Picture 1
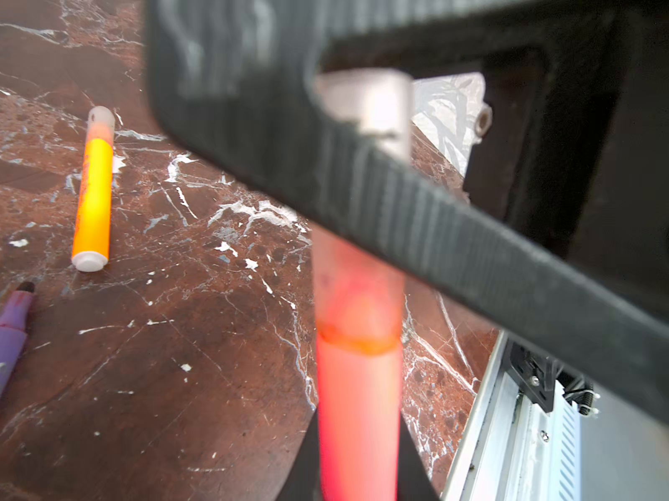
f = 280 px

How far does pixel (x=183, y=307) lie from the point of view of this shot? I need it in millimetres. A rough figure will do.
In this image, the depth of pixel (x=183, y=307) is roughly 197 mm.
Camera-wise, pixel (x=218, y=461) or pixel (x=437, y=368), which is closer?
Weighing pixel (x=218, y=461) against pixel (x=437, y=368) for camera distance, the nearer is pixel (x=218, y=461).
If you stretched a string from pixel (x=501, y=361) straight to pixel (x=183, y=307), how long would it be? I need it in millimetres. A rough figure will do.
The straight-line distance between pixel (x=501, y=361) and pixel (x=183, y=307) is 328 mm.
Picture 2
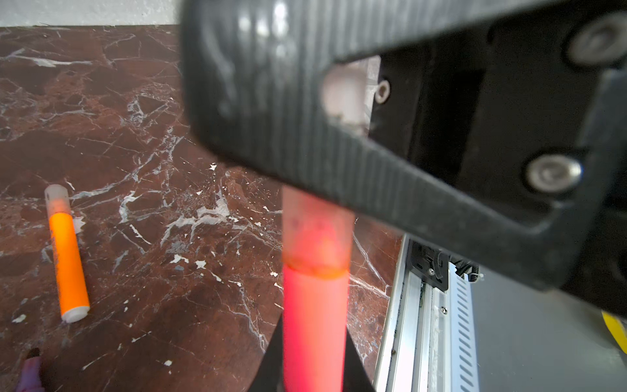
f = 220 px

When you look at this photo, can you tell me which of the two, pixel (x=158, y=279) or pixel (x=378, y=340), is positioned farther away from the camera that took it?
Out of pixel (x=158, y=279) and pixel (x=378, y=340), the one further from the camera is pixel (x=158, y=279).
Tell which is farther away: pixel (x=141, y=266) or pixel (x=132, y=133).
Comparing pixel (x=141, y=266) with pixel (x=132, y=133), the object at greater depth is pixel (x=132, y=133).
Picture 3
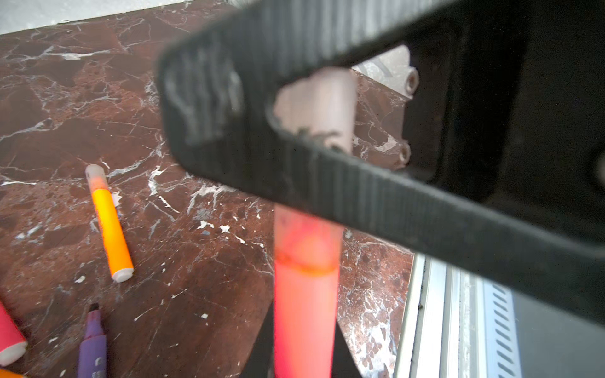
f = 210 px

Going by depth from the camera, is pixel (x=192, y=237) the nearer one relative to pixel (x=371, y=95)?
yes
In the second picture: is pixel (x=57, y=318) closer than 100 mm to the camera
no
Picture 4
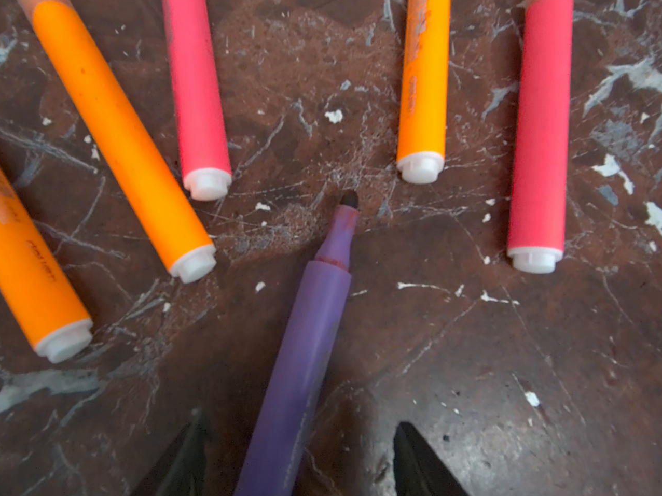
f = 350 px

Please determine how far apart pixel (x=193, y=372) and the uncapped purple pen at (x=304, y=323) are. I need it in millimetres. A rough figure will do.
Between pixel (x=193, y=372) and the uncapped purple pen at (x=304, y=323), the distance is 39 mm.
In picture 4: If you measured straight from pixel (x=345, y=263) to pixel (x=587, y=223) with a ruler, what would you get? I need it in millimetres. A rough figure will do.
The vector from pixel (x=345, y=263) to pixel (x=587, y=223) has a length of 95 mm.
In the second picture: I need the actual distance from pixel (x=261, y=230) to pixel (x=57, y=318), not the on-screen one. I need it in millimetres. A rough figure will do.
Pixel (x=261, y=230) and pixel (x=57, y=318) are 187 mm apart.
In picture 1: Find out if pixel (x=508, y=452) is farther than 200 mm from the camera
yes
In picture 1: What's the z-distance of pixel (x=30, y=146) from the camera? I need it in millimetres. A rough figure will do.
The depth at pixel (x=30, y=146) is 211 mm.
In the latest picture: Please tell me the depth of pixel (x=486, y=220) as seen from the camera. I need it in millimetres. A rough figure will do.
Pixel (x=486, y=220) sits 133 mm from the camera.
